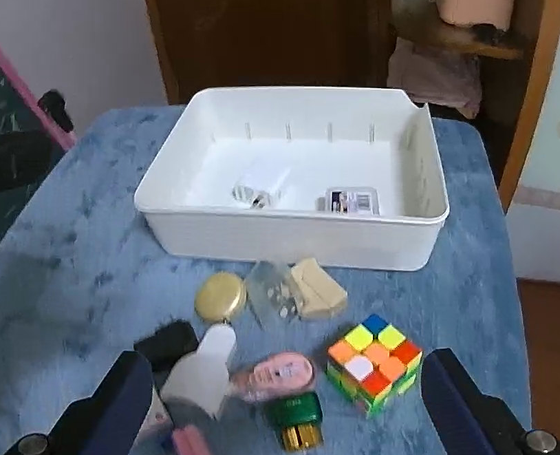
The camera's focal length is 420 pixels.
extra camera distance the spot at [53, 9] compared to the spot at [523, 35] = 24.4 cm
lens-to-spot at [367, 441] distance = 30.6 cm
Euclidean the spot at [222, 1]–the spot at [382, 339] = 142.0 cm
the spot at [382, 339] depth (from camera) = 31.6 cm
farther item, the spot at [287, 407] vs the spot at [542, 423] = the spot at [542, 423]
